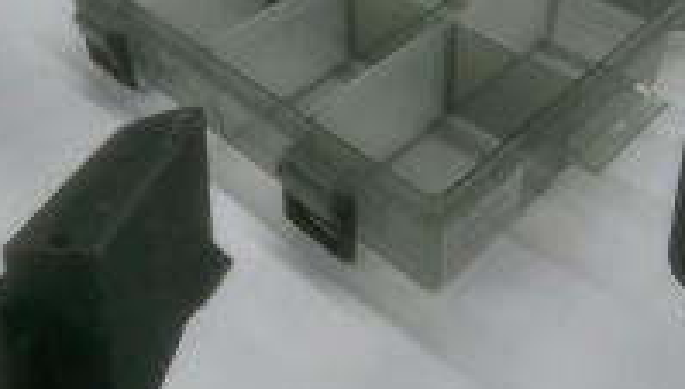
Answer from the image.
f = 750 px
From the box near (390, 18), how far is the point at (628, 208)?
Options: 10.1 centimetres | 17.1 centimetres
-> 10.1 centimetres
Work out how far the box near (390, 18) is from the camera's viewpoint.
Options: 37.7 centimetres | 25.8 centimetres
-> 25.8 centimetres
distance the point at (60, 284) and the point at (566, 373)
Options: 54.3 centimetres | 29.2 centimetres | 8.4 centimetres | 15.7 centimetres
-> 15.7 centimetres
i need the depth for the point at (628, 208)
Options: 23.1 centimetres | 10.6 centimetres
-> 23.1 centimetres
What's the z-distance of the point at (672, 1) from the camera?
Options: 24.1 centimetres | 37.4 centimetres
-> 24.1 centimetres
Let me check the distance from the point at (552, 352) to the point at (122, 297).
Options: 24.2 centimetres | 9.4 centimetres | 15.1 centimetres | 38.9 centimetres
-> 15.1 centimetres
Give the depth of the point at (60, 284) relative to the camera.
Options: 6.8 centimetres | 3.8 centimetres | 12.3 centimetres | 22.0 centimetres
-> 6.8 centimetres
